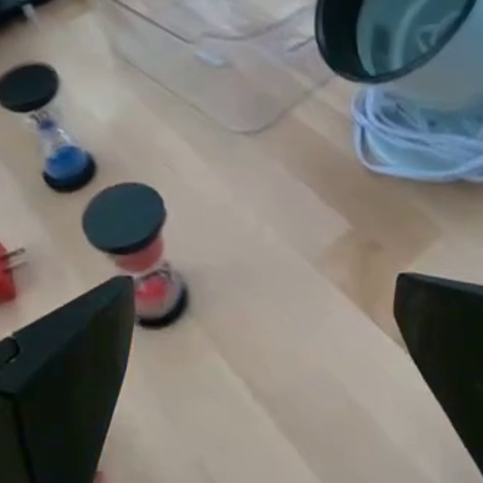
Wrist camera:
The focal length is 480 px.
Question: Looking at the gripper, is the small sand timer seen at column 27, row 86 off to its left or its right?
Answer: left

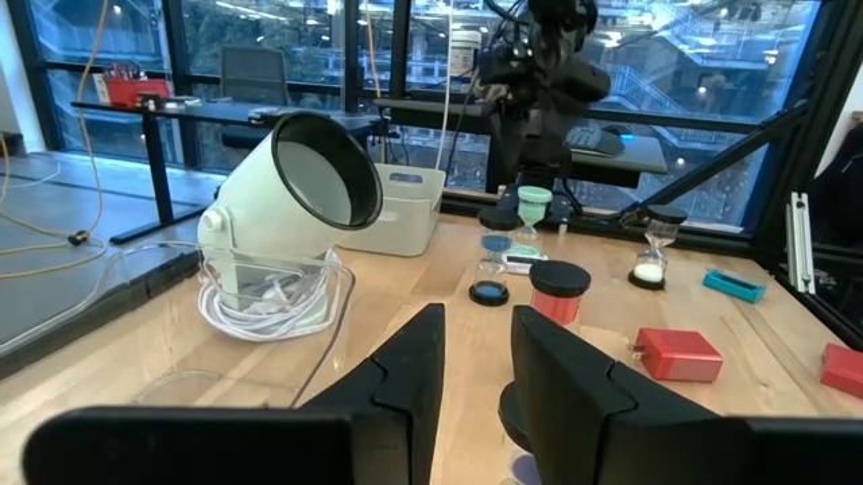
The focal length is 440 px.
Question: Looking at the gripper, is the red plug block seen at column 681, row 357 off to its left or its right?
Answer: right

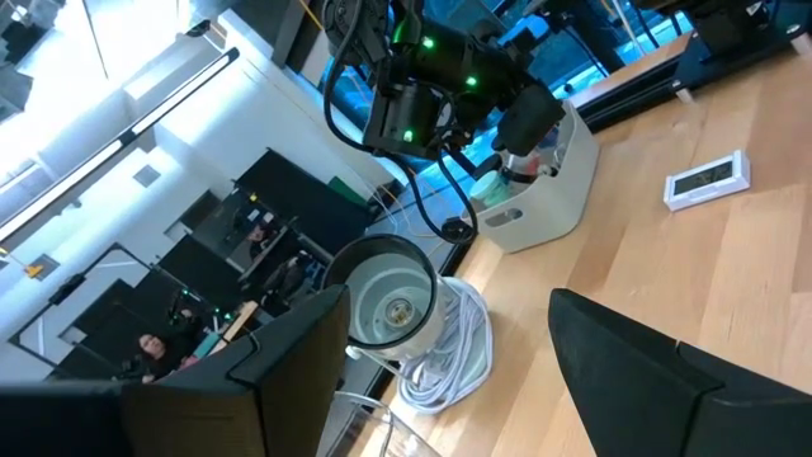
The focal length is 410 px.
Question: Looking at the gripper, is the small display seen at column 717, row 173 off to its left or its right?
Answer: right

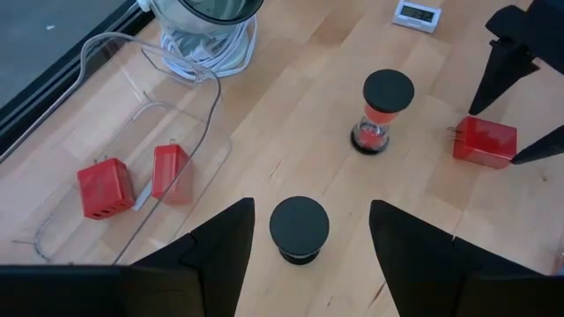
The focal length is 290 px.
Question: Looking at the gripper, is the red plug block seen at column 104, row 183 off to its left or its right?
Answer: left

